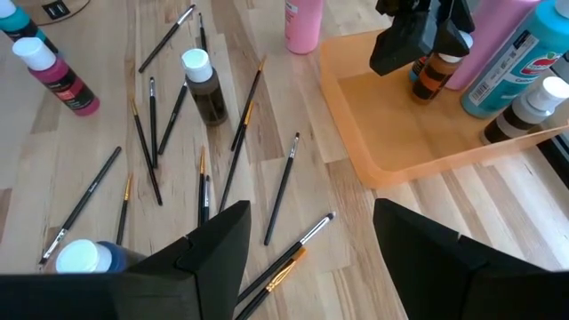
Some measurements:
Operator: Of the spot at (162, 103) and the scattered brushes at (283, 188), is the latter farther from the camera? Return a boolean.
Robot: False
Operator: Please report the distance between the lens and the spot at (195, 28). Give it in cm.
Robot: I'd estimate 44.5 cm.
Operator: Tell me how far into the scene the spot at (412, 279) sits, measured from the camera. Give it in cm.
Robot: About 7.9 cm from the camera.
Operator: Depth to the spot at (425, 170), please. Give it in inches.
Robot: Depth: 11.8 in.
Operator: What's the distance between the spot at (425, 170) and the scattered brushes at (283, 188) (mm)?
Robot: I get 153 mm.
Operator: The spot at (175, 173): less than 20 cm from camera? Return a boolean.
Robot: False
